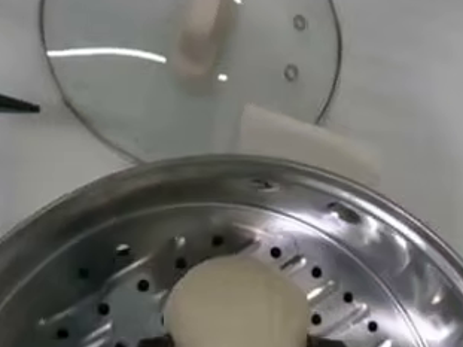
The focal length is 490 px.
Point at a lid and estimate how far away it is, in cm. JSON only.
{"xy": [186, 36], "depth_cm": 38.8}
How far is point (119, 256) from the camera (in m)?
0.269
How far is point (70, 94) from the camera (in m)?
0.425
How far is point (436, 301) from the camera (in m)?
0.238
